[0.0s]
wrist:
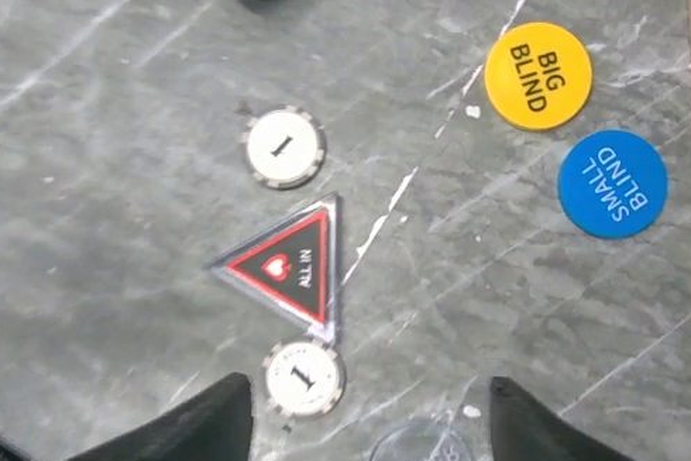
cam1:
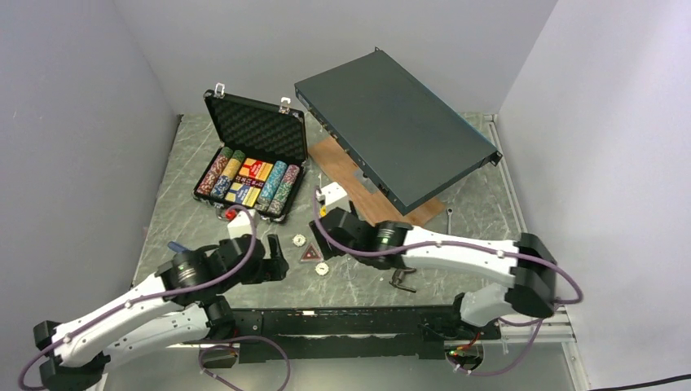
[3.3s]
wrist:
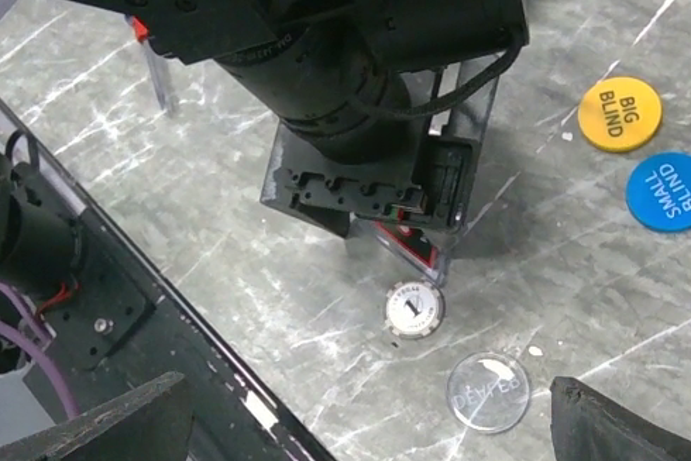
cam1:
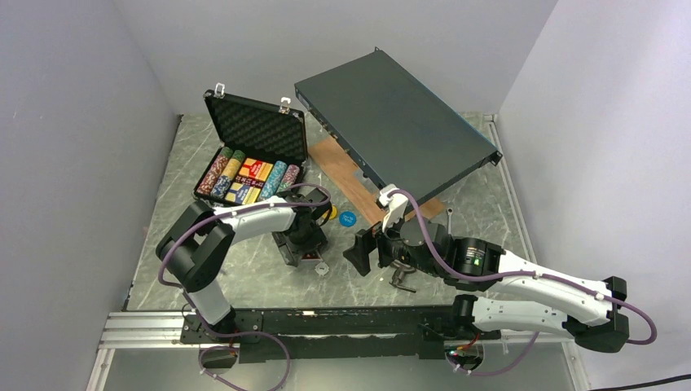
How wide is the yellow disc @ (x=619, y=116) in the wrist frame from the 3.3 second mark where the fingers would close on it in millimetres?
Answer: 51 mm
